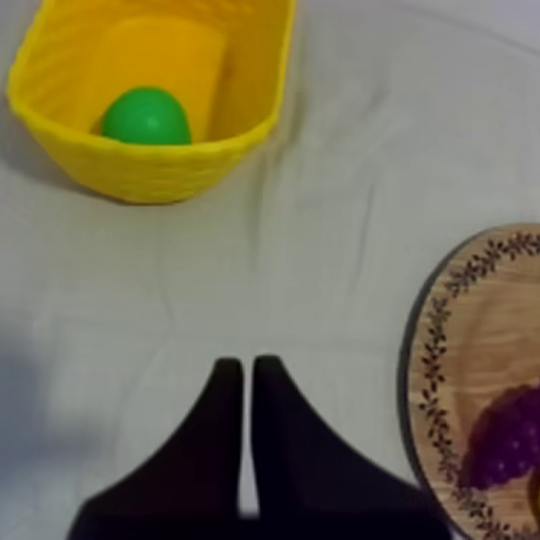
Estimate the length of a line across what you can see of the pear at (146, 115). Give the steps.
True span ≈ 6.7 cm
Edge pixels: (102, 115), (185, 115)
Span in the image = 185 - 102 = 83 px
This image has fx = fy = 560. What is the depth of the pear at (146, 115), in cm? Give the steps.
Distance from the camera = focal length * true span / span in the image = 560 * 6.7 / 83 = 45.2 cm
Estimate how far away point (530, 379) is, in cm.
46.1
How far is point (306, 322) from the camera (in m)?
0.45
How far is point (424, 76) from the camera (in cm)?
55.0
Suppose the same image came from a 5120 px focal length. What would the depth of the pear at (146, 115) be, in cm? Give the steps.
Distance from the camera = focal length * true span / span in the image = 5120 * 6.7 / 83 = 413.3 cm
